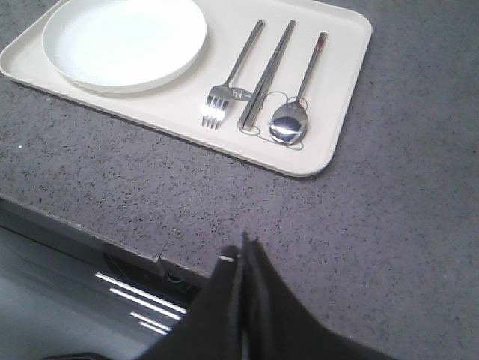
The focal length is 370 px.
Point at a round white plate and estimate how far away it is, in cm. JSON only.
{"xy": [125, 42], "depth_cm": 44.1}
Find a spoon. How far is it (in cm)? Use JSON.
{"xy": [293, 114], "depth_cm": 37.5}
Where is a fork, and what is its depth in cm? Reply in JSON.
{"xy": [228, 82], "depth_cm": 40.9}
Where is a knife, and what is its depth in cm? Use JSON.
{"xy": [267, 73], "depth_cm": 41.9}
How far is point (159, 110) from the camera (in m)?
0.39
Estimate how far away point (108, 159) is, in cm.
35.5
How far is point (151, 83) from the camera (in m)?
0.39
